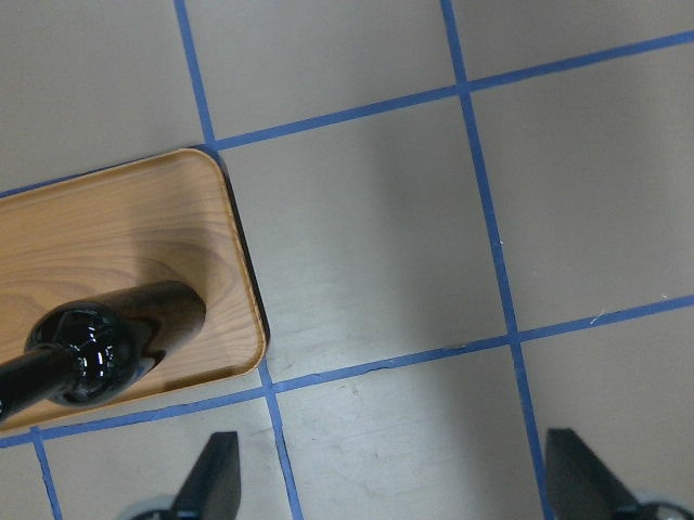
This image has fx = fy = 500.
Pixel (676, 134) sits 0.46 metres from the camera.
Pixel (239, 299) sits 0.48 metres from the camera.
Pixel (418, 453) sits 0.49 metres from the camera.
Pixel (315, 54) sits 0.47 metres from the camera.
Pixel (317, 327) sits 0.48 metres from the camera.
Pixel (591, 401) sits 0.48 metres from the camera.
